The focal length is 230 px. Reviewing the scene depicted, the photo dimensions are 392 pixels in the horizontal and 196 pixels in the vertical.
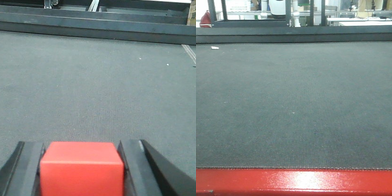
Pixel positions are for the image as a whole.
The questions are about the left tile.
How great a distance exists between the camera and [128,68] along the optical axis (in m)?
0.790

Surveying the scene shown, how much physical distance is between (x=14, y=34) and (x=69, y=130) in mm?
651

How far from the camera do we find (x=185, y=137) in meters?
0.527

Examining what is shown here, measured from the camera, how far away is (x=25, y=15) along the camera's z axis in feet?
3.176

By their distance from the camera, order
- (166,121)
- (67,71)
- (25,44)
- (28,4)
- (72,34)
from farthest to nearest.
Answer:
(28,4) > (72,34) > (25,44) > (67,71) > (166,121)

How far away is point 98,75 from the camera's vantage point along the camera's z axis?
2.407ft

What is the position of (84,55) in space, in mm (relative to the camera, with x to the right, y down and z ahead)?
(-50, -158, 854)

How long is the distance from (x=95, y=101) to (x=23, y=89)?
20.3 cm

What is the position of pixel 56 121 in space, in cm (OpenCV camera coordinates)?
(-9.5, 5.5, 53.4)

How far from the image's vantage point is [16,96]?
60.3cm

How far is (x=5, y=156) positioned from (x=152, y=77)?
0.497 m

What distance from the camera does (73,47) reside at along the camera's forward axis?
909 millimetres

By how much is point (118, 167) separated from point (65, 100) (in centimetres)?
51.5

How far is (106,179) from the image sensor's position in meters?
0.100

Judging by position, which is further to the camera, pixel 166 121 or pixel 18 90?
pixel 18 90

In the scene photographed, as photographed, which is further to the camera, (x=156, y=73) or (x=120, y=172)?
(x=156, y=73)

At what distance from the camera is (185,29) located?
0.968 metres
